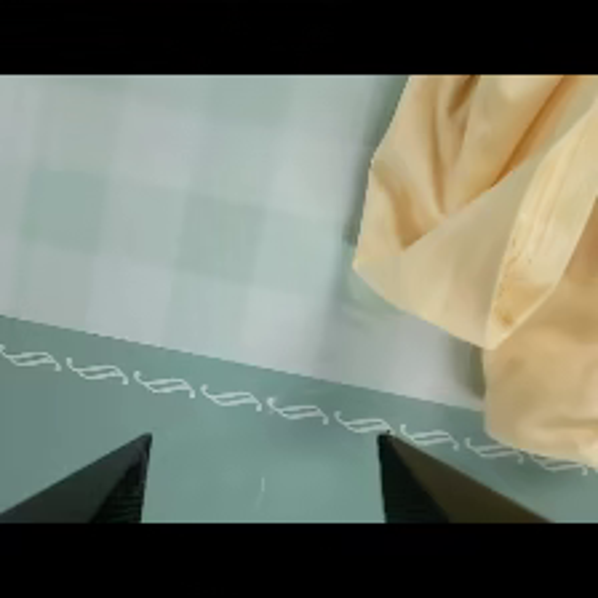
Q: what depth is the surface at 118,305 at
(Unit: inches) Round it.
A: 12in
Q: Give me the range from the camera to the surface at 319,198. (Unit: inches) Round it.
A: 12in
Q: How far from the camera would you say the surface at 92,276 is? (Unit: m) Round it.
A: 0.31m
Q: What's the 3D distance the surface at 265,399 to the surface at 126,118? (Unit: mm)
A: 158mm
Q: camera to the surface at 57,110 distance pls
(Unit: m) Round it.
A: 0.30m
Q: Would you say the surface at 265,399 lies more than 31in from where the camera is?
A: no
